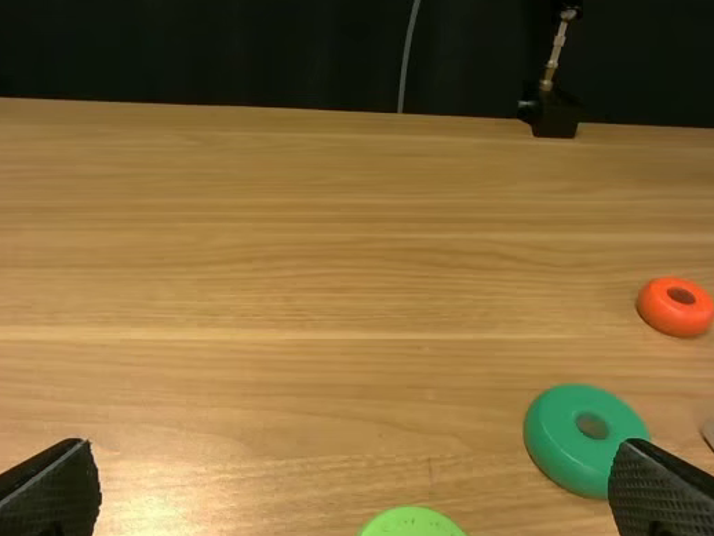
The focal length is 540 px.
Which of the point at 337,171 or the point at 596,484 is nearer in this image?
the point at 596,484

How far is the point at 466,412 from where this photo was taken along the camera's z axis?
277 millimetres

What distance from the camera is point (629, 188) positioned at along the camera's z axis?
49.9cm

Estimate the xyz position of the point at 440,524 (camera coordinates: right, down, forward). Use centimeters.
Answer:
(3.2, 10.0, 20.6)

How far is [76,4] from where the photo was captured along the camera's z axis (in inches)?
23.92

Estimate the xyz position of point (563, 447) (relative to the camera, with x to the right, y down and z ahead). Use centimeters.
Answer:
(9.3, 8.1, 24.1)

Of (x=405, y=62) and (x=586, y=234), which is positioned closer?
(x=586, y=234)

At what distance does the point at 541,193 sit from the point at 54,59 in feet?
1.899

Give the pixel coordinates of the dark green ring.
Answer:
(582,438)

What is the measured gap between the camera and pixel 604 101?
2.368 ft

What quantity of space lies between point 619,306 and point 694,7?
0.510 m

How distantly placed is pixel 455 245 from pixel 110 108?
15.29 inches

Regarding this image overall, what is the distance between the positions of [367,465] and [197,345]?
0.118 meters

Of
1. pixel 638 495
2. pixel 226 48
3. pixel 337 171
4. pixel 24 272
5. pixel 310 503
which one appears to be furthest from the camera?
pixel 226 48

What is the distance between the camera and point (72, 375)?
274 mm

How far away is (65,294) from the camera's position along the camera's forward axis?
1.062 ft

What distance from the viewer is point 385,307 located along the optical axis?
0.338 meters

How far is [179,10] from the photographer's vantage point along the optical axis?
2.026 feet
